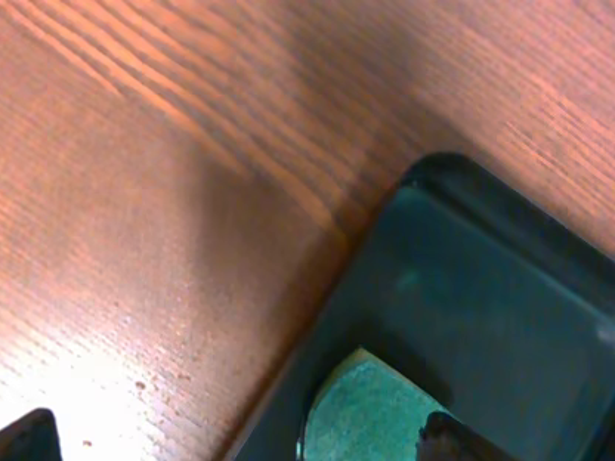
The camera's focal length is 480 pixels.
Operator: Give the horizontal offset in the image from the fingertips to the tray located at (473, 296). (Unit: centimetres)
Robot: right by 12.8 centimetres
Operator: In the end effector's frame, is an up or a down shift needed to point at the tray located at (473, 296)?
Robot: down
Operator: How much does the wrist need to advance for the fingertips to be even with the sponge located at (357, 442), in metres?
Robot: 0.095 metres
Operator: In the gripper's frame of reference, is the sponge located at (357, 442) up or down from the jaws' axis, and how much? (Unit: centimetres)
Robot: down by 10.0 centimetres
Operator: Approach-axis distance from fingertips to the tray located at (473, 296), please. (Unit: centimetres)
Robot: 15.6 centimetres
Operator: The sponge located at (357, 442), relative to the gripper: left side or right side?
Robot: right
